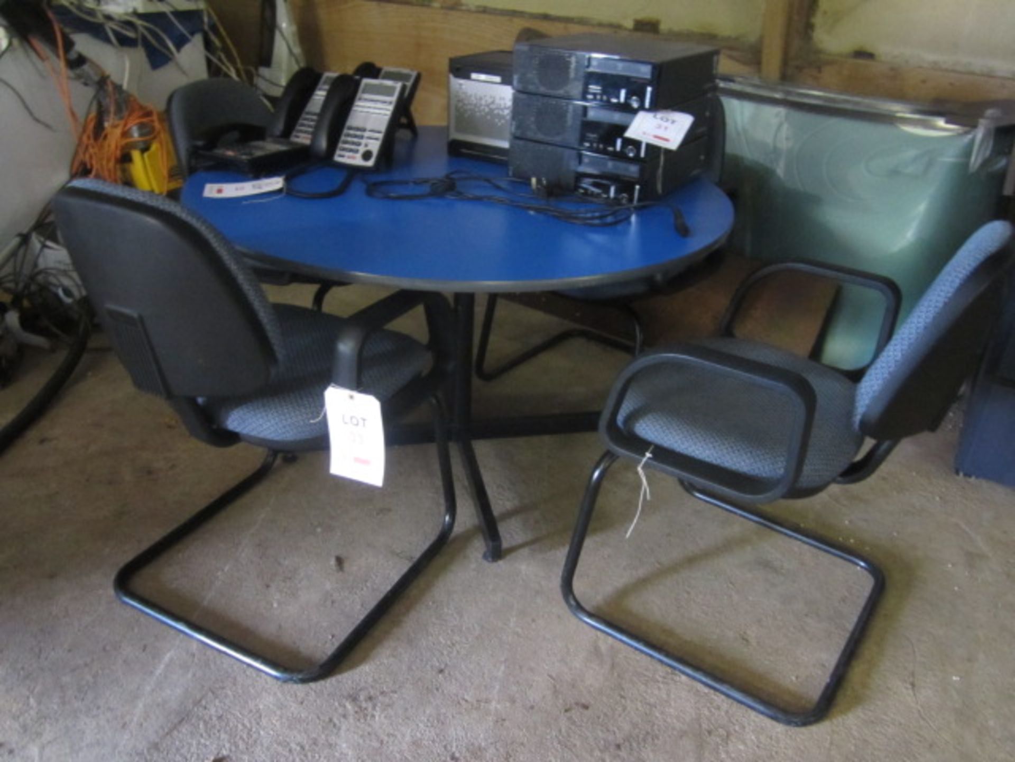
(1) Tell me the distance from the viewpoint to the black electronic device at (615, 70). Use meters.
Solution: That's 1.732m.
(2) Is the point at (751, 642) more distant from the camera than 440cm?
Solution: nope
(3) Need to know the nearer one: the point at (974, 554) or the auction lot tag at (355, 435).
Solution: The auction lot tag at (355, 435) is closest.
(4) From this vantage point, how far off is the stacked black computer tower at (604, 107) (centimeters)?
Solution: I'd say 175.8cm.
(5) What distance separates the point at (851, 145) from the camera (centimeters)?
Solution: About 223.8cm from the camera.
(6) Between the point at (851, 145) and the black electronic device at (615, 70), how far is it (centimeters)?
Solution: I'd say 72.3cm.
